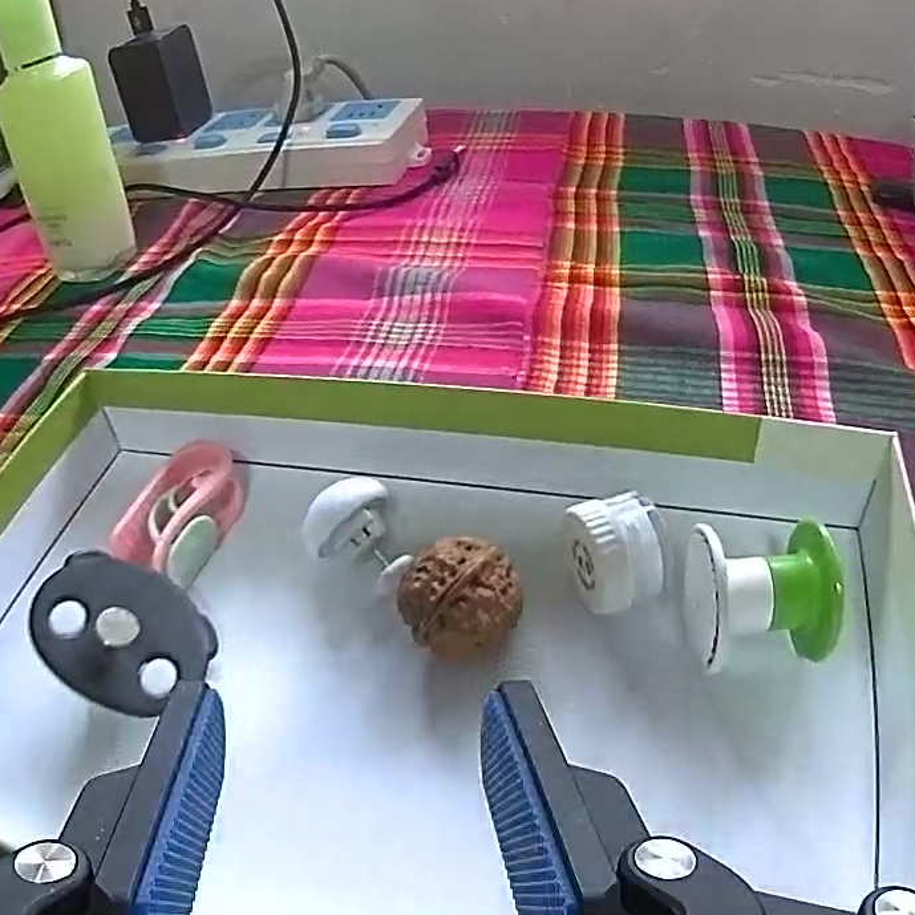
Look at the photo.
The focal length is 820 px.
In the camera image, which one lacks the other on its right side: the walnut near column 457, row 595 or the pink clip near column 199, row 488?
the walnut
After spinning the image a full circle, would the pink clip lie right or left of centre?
left
